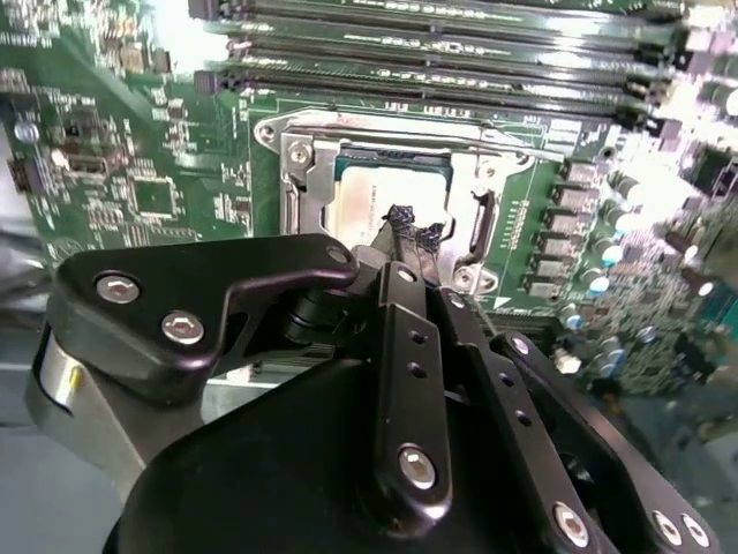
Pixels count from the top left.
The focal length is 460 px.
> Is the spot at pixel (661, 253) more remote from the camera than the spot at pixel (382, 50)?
Yes
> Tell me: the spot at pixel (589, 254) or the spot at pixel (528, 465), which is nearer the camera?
The spot at pixel (528, 465) is nearer the lens.
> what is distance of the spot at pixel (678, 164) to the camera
Its depth is about 0.171 m.
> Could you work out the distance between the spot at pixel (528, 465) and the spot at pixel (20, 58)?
They're about 0.193 m apart.
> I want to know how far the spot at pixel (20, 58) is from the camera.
The depth is 0.153 m.
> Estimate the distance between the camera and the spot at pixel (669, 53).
Depth: 0.140 m.
